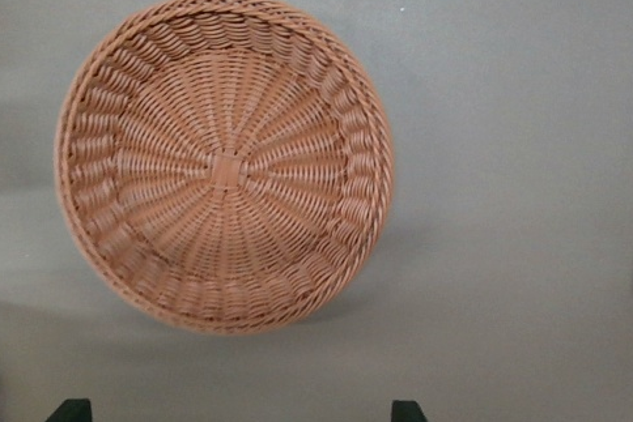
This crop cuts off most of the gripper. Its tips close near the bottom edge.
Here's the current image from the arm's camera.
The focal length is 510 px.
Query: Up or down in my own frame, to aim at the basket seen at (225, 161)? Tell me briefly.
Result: Up, in the image.
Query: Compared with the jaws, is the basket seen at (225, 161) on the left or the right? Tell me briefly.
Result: Left.
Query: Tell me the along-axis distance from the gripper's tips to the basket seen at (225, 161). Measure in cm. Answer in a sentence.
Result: That'd be 32.8 cm.
